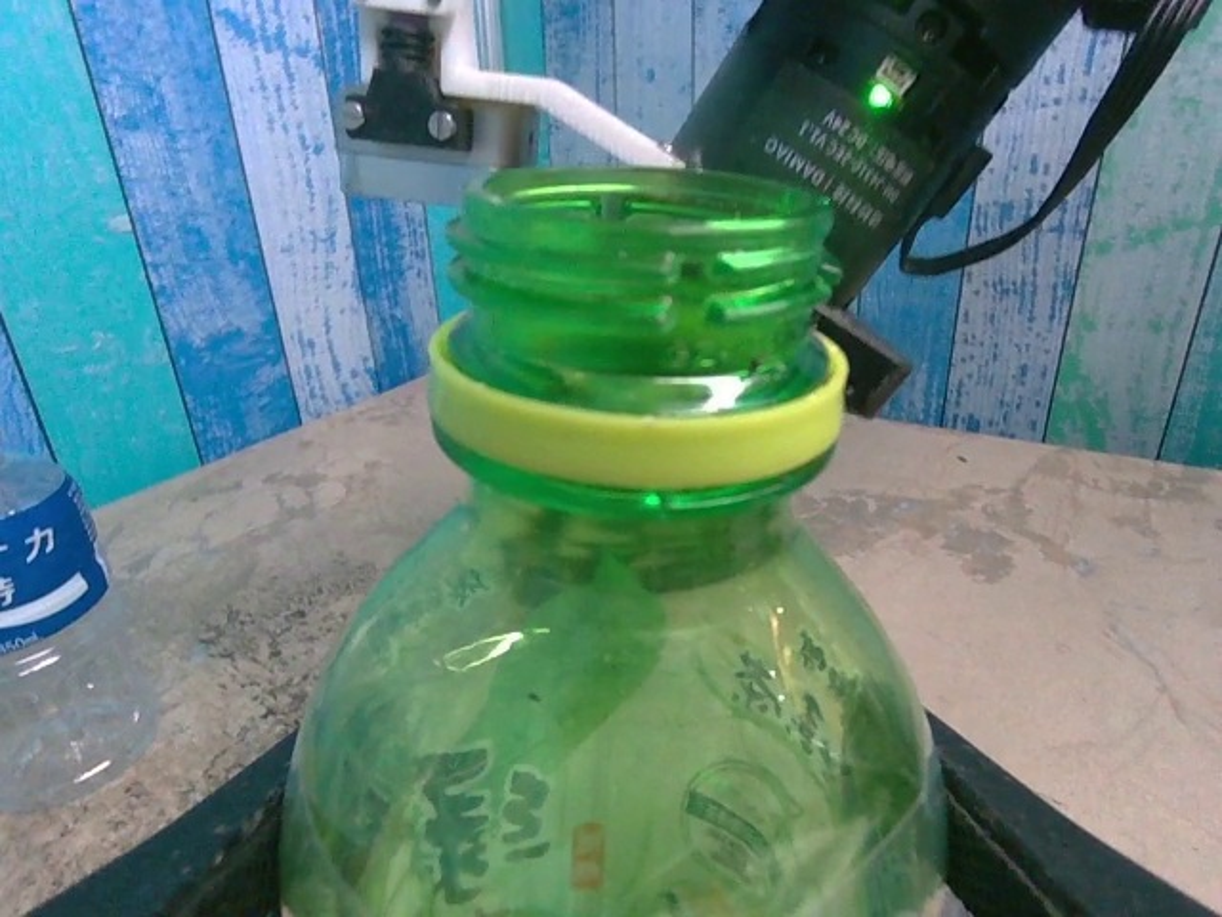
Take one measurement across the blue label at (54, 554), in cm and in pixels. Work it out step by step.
True size ≈ 4.9 cm
Edges: (54, 491), (54, 633)
Apparent size = 633 - 491 = 142 px
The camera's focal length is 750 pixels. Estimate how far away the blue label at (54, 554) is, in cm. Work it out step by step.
Depth = focal length * true size / apparent size = 750 * 4.9 / 142 = 25.9 cm
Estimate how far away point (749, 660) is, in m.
0.07
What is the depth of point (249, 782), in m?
0.07
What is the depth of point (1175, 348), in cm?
55.3
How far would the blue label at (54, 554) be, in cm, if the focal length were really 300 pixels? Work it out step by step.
Depth = focal length * true size / apparent size = 300 * 4.9 / 142 = 10.4 cm
